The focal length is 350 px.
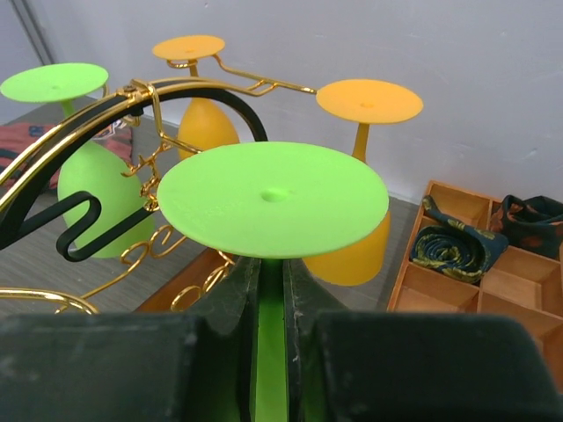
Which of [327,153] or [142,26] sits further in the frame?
[142,26]

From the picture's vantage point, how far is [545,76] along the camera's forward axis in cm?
39.0

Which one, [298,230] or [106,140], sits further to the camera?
[106,140]

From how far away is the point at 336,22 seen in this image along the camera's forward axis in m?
0.47

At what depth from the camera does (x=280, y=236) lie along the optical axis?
97mm

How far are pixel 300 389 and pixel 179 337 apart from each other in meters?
0.04

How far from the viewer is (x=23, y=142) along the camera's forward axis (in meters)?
0.61

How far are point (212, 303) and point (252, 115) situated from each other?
0.24 m

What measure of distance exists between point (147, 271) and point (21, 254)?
191 millimetres

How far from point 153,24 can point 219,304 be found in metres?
0.68

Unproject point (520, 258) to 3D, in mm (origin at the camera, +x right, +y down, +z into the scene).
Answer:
(306, 55, 430)

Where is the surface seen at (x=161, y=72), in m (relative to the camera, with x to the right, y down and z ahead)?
(-0.229, -0.283, 0.681)

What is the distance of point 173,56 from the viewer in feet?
1.10

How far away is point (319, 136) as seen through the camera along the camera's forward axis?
0.59m

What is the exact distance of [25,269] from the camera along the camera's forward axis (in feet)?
1.54

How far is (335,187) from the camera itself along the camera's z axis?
0.12 metres

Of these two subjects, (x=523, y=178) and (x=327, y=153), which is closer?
(x=327, y=153)
